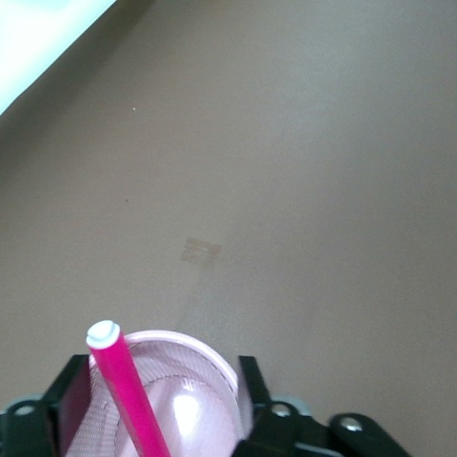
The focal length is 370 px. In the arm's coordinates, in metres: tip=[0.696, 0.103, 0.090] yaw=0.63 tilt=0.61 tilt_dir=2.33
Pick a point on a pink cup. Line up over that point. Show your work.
Pink cup: pixel (208, 357)
Going straight down, the gripper lands at: (185, 393)
Offset right in the picture ≈ 0.021 m
Offset up in the picture ≈ 0.006 m
Picture right, in the arm's axes = (cos(yaw), sin(yaw)) = (cos(0.63), sin(0.63)) = (0.808, 0.589)
Picture up, in the arm's axes = (-sin(yaw), cos(yaw)) = (-0.589, 0.808)
Move = offset right × picture right + offset up × picture up = 0.021 × (0.808, 0.589) + 0.006 × (-0.589, 0.808) = (0.013, 0.017) m
Goal = tip + move = (0.696, 0.103) + (0.013, 0.017) = (0.709, 0.120) m
Length of the move = √(0.013² + 0.017²) = 0.021 m
Lined up before the move (within 0.02 m)? 0.021 ≥ 0.02, so no
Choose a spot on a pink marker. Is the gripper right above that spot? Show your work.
Pink marker: pixel (129, 394)
Going straight down, the gripper lands at: (185, 393)
Offset right in the picture ≈ -0.017 m
Offset up in the picture ≈ -0.008 m
Picture right, in the arm's axes = (cos(yaw), sin(yaw)) = (cos(0.63), sin(0.63)) = (0.808, 0.589)
Picture up, in the arm's axes = (-sin(yaw), cos(yaw)) = (-0.589, 0.808)
Move = offset right × picture right + offset up × picture up = -0.017 × (0.808, 0.589) + (-0.008) × (-0.589, 0.808) = (-0.009, -0.016) m
Goal = tip + move = (0.696, 0.103) + (-0.009, -0.016) = (0.687, 0.087) m
Length of the move = √((-0.009)² + (-0.016)²) = 0.018 m
Lined up (within 0.02 m)? 0.018 < 0.02, so yes
